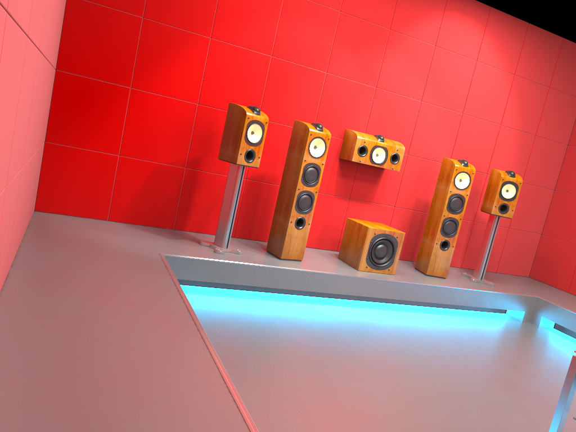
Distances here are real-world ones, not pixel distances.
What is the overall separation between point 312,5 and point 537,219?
3385mm

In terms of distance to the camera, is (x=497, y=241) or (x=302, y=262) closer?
(x=302, y=262)

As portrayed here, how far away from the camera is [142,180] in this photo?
3.79 meters

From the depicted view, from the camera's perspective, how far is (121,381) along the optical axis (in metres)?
1.59

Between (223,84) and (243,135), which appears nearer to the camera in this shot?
(243,135)

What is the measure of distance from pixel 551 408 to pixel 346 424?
1384mm

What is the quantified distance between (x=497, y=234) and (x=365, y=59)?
241cm

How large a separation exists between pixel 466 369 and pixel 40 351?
242 cm

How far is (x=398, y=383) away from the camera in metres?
2.64

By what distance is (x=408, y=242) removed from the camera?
4855 millimetres

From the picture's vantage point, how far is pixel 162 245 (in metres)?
3.39

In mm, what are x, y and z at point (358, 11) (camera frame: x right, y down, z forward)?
(588, -1704, 4157)

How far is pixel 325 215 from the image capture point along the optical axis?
4.44m

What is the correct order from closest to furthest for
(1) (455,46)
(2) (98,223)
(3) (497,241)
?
(2) (98,223)
(1) (455,46)
(3) (497,241)

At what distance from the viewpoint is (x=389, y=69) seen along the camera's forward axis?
4.38m

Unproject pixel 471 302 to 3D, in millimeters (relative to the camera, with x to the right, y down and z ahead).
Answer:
(1561, 736, 4253)

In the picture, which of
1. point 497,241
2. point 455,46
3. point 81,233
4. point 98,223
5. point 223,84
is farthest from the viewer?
point 497,241

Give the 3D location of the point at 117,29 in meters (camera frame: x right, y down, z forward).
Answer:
(-1.20, -1.31, 3.51)

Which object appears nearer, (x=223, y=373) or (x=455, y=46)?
(x=223, y=373)

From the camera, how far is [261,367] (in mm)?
2469

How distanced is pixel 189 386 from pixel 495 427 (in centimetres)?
158

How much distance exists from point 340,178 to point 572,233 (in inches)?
105

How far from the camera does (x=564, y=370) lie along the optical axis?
136 inches
